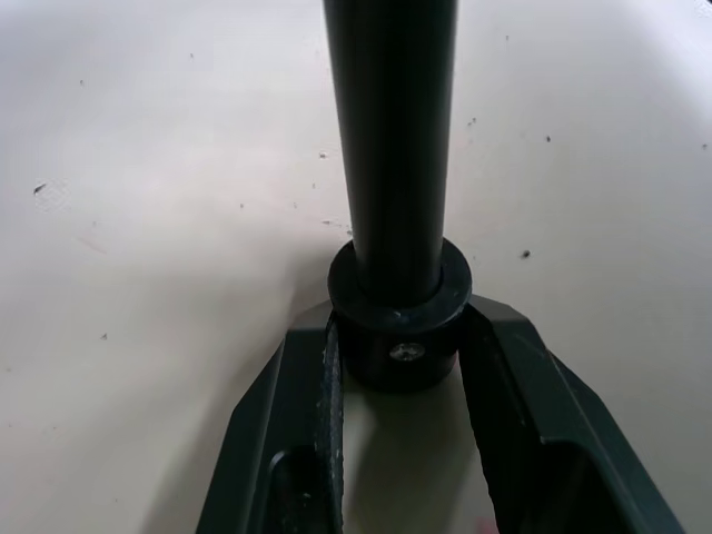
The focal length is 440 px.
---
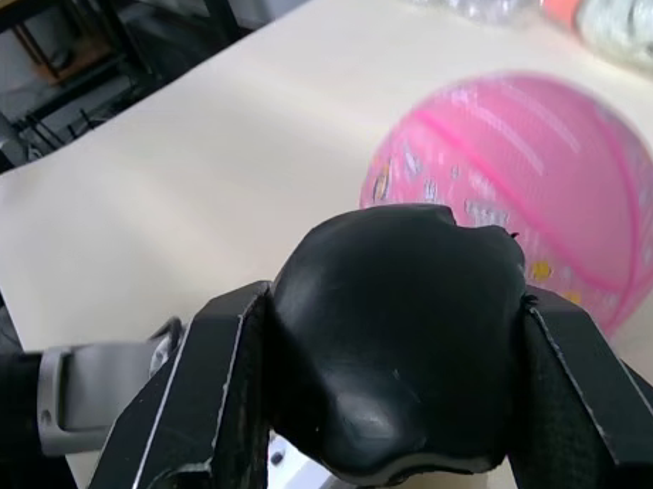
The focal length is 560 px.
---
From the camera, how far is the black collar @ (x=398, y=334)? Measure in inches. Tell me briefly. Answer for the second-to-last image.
Looks like 3.0 in.
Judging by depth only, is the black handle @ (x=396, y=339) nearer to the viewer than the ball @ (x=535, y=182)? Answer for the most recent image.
Yes.
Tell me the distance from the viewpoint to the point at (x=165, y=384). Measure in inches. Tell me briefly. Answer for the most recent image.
I'd estimate 2.6 in.
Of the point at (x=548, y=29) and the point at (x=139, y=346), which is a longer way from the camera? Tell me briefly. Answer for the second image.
That's the point at (x=548, y=29).
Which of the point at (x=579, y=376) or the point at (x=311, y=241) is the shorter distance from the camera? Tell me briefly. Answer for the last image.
The closer one is the point at (x=579, y=376).
